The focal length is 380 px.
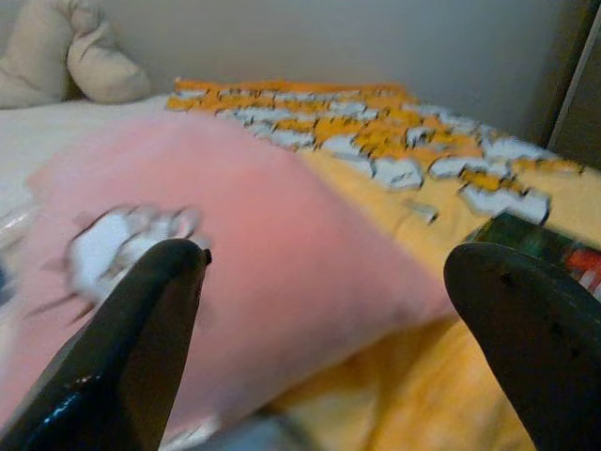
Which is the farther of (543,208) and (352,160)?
(352,160)

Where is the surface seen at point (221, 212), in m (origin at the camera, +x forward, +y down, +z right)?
(0.235, -0.007, -0.050)

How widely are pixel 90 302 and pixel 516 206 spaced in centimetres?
52.4

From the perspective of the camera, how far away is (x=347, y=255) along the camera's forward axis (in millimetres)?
234

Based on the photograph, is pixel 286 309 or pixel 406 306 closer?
pixel 286 309

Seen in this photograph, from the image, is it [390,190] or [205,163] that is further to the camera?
[390,190]

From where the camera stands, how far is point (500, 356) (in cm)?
8.5

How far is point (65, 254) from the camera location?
210 mm

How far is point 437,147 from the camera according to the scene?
76.2cm

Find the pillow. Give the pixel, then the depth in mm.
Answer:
(234, 244), 218 mm

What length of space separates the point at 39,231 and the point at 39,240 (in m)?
0.011

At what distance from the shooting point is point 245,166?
0.910ft

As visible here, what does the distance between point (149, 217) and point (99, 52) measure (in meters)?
1.099

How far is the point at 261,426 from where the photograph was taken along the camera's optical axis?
0.789 feet

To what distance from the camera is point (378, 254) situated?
0.249 meters

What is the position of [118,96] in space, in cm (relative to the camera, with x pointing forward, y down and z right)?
(109.8, -36.6, -53.1)

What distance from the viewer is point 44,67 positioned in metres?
1.063

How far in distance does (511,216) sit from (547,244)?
0.219ft
